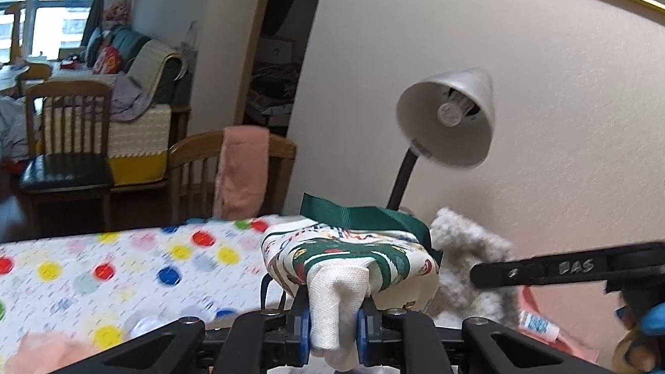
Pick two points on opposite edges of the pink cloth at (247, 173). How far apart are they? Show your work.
Actual span ≈ 16.1 cm
Edges: (217, 171), (267, 175)
Span in pixels = √((267 - 217)² + (175 - 171)²) = 50 px
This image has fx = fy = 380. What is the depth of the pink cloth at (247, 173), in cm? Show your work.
Distance = focal length × actual span / span in pixels = 380 × 16.1 / 50 = 122.4 cm
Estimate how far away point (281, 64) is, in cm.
410.8
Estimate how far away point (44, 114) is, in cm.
131.8
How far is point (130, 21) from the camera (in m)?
3.306
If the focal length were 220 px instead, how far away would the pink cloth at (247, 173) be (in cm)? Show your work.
Distance = focal length × actual span / span in pixels = 220 × 16.1 / 50 = 70.8 cm
